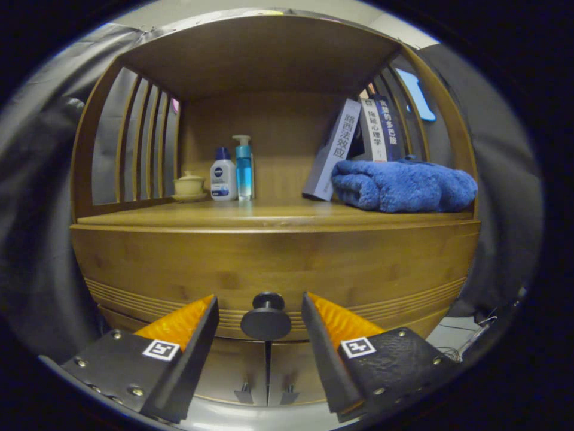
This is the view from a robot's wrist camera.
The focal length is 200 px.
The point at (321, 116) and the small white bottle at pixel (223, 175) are 33.9 cm apart.
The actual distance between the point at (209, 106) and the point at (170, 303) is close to 58.5 cm.
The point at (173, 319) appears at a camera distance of 8.8 cm.
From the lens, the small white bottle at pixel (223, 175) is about 41.0 cm away.
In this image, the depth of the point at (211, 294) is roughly 16.0 cm.
